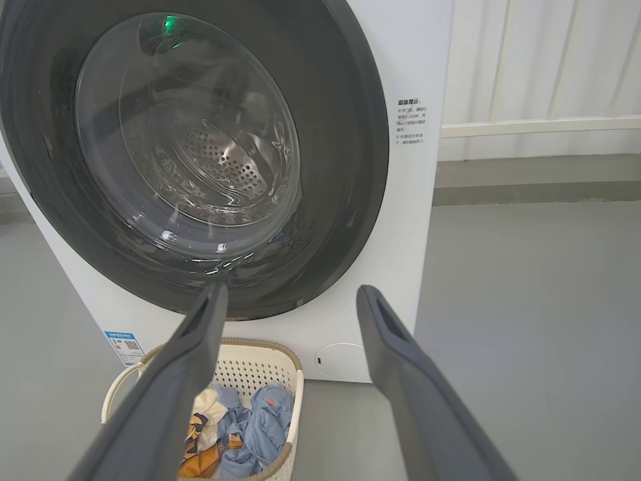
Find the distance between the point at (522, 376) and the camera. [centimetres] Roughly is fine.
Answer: Roughly 62 cm.
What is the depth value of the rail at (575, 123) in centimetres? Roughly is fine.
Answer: 114 cm from the camera.
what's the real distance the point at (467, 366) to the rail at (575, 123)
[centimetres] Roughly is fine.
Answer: The distance is about 96 cm.
